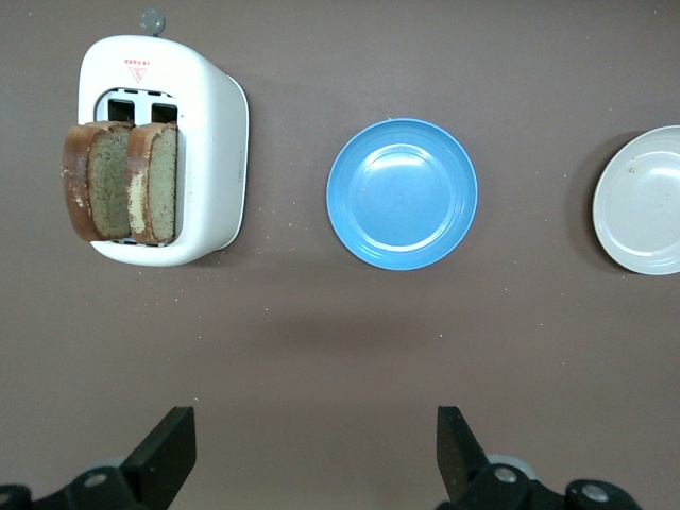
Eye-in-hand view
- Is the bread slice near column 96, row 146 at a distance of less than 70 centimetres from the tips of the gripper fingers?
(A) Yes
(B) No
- A
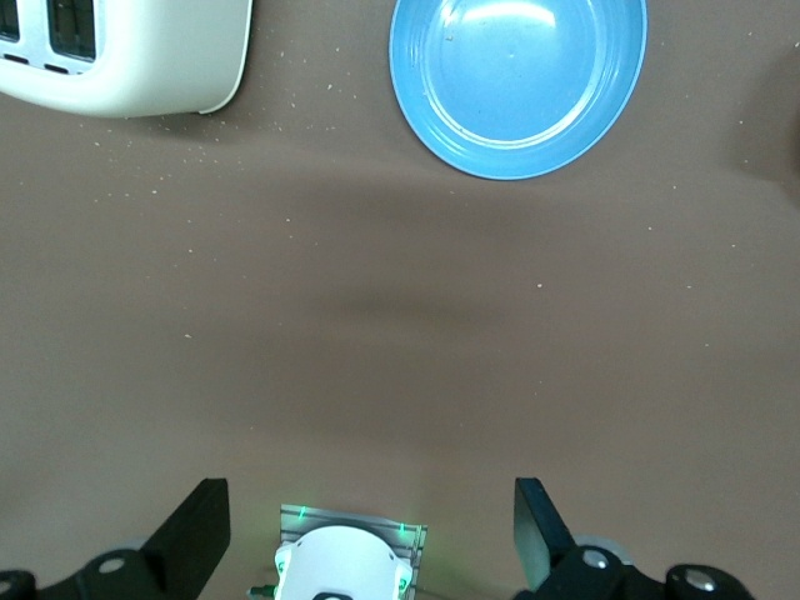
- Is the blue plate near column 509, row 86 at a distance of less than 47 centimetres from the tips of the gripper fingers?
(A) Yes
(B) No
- A
